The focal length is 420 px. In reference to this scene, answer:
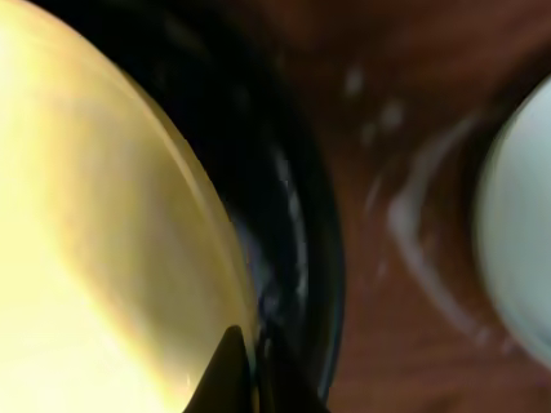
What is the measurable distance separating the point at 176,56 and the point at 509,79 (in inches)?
7.56

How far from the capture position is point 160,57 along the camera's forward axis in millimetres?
214

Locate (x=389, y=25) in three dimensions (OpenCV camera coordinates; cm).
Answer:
(6.4, -10.2, 24.1)

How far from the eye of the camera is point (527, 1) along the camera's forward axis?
0.839 feet

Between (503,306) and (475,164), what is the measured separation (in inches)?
3.29

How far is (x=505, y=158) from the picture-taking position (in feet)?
0.825

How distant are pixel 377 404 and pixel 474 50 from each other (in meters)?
0.210

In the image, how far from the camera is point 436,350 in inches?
9.74

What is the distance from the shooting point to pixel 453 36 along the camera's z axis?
248 millimetres

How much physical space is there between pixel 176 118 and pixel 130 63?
3.7 centimetres

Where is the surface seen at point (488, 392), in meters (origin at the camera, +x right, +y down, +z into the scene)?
(0.124, 0.109, 0.253)

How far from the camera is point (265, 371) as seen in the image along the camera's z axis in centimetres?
7.2

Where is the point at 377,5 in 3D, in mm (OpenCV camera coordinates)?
(57, -113, 239)

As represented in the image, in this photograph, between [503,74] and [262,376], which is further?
[503,74]

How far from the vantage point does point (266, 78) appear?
0.219 metres

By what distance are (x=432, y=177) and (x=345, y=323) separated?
0.317 feet

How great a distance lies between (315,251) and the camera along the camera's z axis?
0.228 meters

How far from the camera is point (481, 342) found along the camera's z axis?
0.252 metres

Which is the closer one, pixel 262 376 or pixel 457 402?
pixel 262 376

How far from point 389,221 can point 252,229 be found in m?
0.078
